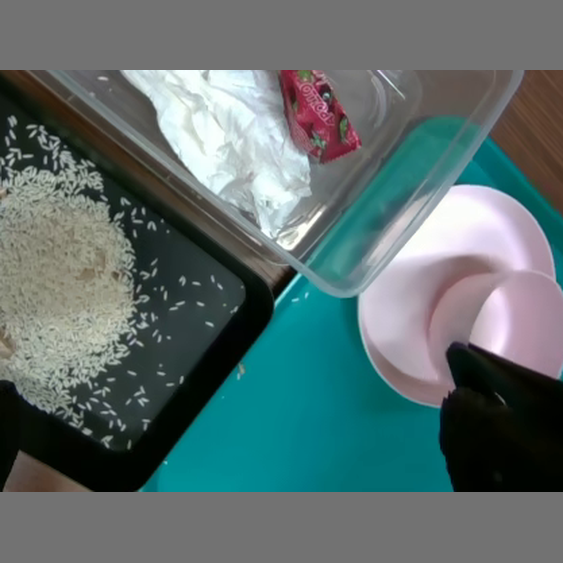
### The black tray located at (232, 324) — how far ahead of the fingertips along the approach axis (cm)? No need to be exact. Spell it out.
twenty-one centimetres

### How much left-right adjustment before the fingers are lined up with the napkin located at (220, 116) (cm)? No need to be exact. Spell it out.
one centimetre left

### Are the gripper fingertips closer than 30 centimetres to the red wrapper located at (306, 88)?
yes

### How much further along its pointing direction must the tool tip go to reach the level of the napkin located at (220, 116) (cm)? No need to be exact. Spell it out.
twenty-three centimetres

